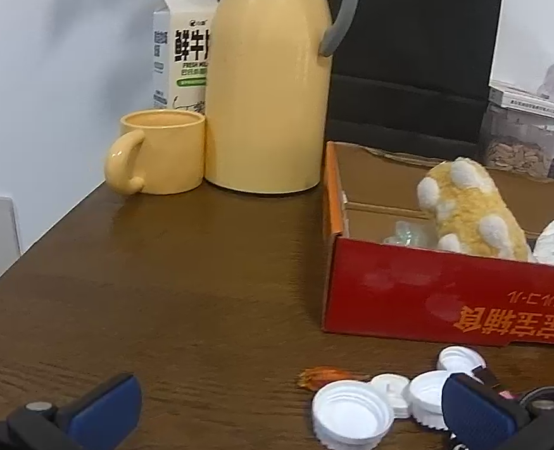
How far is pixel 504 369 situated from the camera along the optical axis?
27.7 cm

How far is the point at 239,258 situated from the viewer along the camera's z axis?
15.48 inches

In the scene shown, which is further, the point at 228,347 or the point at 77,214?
the point at 77,214

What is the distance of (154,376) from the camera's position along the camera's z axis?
0.256 meters

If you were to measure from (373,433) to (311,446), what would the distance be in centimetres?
3.2

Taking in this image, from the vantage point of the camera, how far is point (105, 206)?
1.544 feet

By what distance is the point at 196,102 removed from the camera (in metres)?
0.579

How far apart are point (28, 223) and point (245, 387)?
0.803m

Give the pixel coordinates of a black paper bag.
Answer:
(416, 47)

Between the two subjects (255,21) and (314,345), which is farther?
(255,21)

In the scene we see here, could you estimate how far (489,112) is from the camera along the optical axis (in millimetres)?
602

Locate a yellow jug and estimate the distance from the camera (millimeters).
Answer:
(270, 78), 475 millimeters

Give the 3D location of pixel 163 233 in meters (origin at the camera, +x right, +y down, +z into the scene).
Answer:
(-0.103, 0.007, 0.423)

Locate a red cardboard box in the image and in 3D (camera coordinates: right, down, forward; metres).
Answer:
[504,309], at (0.150, 0.054, 0.283)

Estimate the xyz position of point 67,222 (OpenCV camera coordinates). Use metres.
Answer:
(-0.205, -0.005, 0.431)

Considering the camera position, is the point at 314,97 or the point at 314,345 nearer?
the point at 314,345

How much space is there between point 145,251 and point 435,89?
438 millimetres

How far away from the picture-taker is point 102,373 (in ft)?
0.832

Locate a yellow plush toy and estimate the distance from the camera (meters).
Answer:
(476,211), 0.288 meters

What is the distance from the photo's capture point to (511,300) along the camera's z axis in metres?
0.279

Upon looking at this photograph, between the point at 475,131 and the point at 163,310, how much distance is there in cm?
49.7

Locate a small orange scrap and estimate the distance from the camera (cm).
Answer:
(321, 376), 25.3 cm
